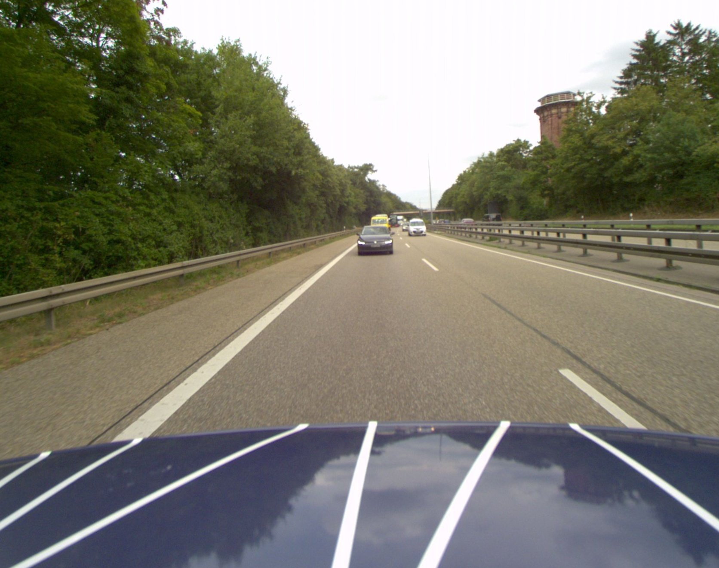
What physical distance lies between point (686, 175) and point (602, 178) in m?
8.77

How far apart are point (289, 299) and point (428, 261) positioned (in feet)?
24.4

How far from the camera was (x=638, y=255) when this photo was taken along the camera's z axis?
999 centimetres

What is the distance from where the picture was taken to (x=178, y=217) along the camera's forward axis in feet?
48.0

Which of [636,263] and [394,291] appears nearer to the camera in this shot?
[394,291]

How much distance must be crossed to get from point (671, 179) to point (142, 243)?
3887 cm

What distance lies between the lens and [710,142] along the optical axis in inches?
1040

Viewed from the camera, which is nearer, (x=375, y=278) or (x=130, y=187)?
(x=375, y=278)

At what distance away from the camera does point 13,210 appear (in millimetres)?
8837

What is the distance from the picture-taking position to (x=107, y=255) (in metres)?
11.3

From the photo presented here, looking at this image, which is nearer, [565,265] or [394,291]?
[394,291]

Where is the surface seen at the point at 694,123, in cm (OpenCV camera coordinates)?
(2848, -1358, 3058)

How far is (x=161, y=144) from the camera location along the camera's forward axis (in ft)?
57.0

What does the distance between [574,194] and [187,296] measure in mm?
52771

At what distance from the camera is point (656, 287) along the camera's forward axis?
27.9ft

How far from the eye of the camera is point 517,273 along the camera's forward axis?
11.1 m

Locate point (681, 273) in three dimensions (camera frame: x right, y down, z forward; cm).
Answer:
(764, -26, 908)

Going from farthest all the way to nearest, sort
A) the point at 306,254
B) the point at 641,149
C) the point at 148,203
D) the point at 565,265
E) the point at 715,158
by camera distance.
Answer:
1. the point at 641,149
2. the point at 715,158
3. the point at 306,254
4. the point at 148,203
5. the point at 565,265

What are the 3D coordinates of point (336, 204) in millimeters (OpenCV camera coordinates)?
(-3259, -11457, 54888)

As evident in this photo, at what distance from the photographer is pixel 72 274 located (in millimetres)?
10236

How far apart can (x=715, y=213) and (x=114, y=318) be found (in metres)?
36.5

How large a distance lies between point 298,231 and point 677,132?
32359 mm

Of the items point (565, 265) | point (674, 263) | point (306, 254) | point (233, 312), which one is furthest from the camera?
point (306, 254)
